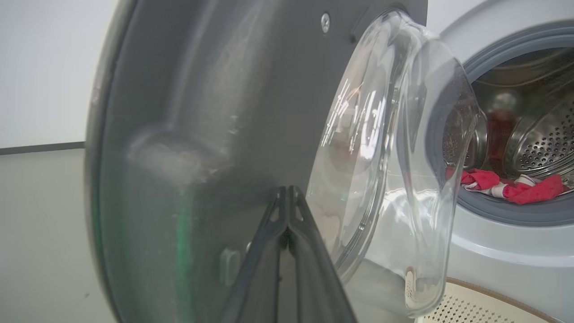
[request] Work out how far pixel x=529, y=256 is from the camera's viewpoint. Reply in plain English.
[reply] As far as I can tell, pixel x=529, y=256 is 40.3 centimeters from the camera.
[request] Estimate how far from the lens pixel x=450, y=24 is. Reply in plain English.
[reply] The camera sees pixel x=450, y=24 at a depth of 33.8 centimeters.
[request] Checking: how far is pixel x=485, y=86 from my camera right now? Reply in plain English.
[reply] Pixel x=485, y=86 has a depth from the camera of 38.5 centimeters.
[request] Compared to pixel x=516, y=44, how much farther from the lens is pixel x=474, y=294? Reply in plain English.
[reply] The extra depth of pixel x=474, y=294 over pixel x=516, y=44 is 16.7 centimeters.
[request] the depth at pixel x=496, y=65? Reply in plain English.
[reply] In camera coordinates, pixel x=496, y=65 has a depth of 33.7 centimeters.
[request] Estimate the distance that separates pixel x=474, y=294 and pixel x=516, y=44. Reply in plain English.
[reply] In the real scene, pixel x=474, y=294 and pixel x=516, y=44 are separated by 51.0 centimeters, point to point.
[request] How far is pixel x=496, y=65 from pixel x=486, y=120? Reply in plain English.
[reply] The distance of pixel x=496, y=65 from pixel x=486, y=120 is about 12.0 centimeters.
